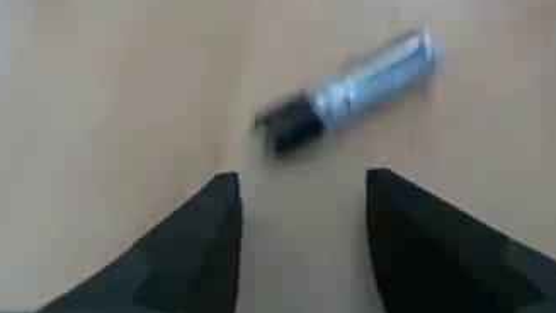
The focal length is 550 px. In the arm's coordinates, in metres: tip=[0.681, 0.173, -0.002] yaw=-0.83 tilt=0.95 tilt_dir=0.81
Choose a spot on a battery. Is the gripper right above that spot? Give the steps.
Battery: at (397, 67)
Going straight down, the gripper lands at: (305, 203)
Error right in the image ≈ 0.021 m
Error up in the image ≈ 0.027 m
Image right, in the arm's axes = (cos(yaw), sin(yaw)) = (cos(-0.83), sin(-0.83)) = (0.675, -0.738)
Image up, in the arm's axes = (-sin(yaw), cos(yaw)) = (0.738, 0.675)
Move = error right × image right + error up × image up = 0.021 × (0.675, -0.738) + 0.027 × (0.738, 0.675) = (0.034, 0.003) m
Goal = tip + move = (0.681, 0.173) + (0.034, 0.003) = (0.715, 0.176) m
Length of the move = √(0.034² + 0.003²) = 0.034 m
Lined up (within 0.02 m)? 0.034 ≥ 0.02, so no
